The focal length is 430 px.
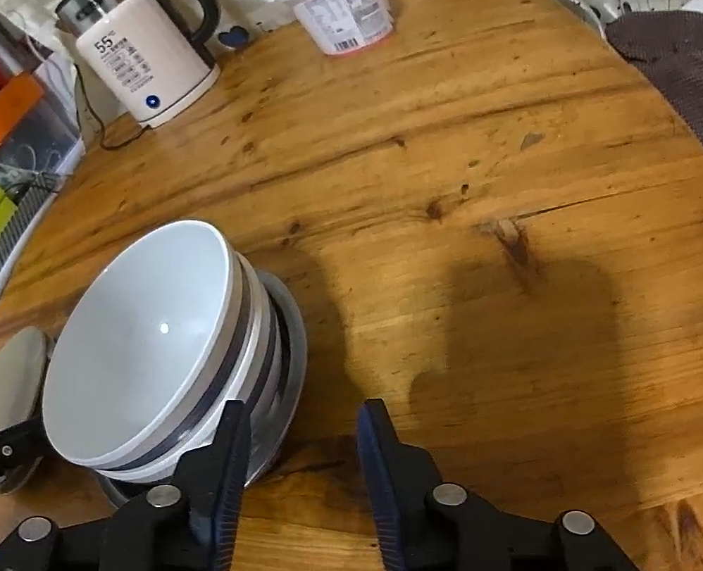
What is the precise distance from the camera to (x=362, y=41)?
0.388 m

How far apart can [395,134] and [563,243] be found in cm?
14.8

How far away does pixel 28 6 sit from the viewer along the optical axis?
0.459 metres

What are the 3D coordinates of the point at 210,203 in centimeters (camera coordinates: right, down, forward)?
(-11.4, -6.8, 33.4)

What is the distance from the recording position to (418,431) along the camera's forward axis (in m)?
0.166

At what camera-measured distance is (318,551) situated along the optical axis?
14.9 centimetres

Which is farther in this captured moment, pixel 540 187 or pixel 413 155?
pixel 413 155

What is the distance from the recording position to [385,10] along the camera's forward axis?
37.9 centimetres

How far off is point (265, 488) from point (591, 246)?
18.4 centimetres

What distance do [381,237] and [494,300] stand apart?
0.248ft

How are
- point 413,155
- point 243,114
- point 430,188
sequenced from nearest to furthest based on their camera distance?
1. point 430,188
2. point 413,155
3. point 243,114

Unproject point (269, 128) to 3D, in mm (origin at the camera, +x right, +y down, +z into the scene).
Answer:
(-72, -143, 370)

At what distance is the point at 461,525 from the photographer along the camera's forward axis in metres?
0.068

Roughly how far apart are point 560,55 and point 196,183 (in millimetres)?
329

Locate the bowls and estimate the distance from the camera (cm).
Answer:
(143, 343), 19.4 cm

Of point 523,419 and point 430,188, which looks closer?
point 523,419

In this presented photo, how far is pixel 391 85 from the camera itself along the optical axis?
33.0 cm

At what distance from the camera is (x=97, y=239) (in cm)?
40.1
